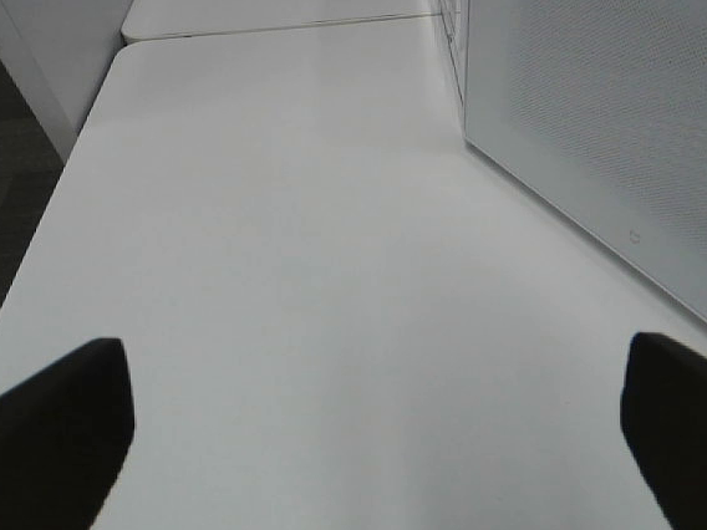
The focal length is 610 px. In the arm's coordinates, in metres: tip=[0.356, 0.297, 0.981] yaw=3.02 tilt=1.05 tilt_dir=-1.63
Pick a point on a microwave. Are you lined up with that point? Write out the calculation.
Microwave: at (618, 71)
Where the gripper would land if it went straight down: below the picture
Offset right in the picture ≈ 0.127 m
Offset up in the picture ≈ 0.237 m
Picture right, in the arm's axes = (cos(yaw), sin(yaw)) = (cos(3.02), sin(3.02)) = (-0.993, 0.121)
Picture up, in the arm's axes = (-sin(yaw), cos(yaw)) = (-0.121, -0.993)
Move = offset right · picture right + offset up · picture up = 0.127 · (-0.993, 0.121) + 0.237 · (-0.121, -0.993) = (-0.155, -0.220) m
Target = tip + move = (0.356, 0.297) + (-0.155, -0.220) = (0.201, 0.077) m
Distance to move = √((-0.155)² + (-0.220)²) = 0.269 m
Lined up (within 0.02 m)? 0.269 ≥ 0.02, so no
